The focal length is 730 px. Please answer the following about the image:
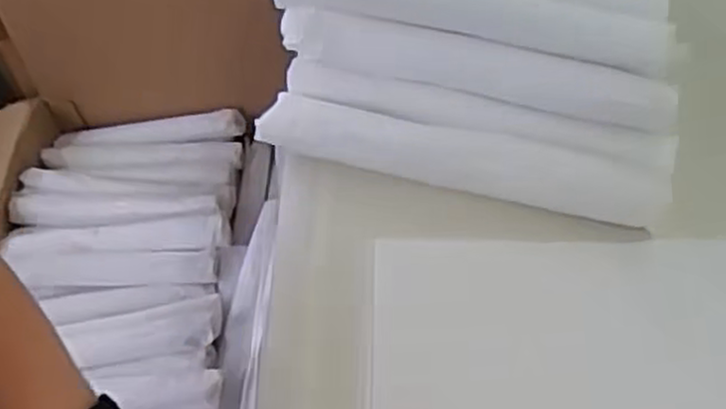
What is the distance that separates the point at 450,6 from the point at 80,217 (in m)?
0.713

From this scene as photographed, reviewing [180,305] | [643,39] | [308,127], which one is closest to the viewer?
[643,39]

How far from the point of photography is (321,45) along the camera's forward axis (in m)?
0.562

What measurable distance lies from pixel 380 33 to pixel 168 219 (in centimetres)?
57.8

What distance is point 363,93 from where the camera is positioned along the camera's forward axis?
1.831ft

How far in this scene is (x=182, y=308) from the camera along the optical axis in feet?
3.193

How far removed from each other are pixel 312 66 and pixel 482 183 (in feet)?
0.520

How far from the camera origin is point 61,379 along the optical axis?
1.232 feet

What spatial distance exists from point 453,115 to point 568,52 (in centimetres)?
9.8

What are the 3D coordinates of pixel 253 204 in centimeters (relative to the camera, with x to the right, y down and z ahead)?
(-16.3, -0.1, 115.4)

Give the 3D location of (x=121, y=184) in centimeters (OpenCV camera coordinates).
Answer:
(-34.1, -3.2, 111.5)

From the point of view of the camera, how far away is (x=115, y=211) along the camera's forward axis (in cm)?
107.2

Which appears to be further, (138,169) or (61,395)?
(138,169)

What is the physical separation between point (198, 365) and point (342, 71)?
503 mm

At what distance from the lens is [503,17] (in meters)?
0.532

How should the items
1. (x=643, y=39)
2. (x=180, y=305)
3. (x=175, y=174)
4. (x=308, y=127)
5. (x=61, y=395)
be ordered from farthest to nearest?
1. (x=175, y=174)
2. (x=180, y=305)
3. (x=308, y=127)
4. (x=643, y=39)
5. (x=61, y=395)

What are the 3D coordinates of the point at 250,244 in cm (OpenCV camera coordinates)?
(-14.8, 5.3, 102.6)

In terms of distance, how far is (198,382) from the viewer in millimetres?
919

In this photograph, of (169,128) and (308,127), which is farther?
(169,128)

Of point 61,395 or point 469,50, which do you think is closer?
point 61,395

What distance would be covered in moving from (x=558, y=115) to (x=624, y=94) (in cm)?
5.0

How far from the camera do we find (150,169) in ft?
3.732

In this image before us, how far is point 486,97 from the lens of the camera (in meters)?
0.540
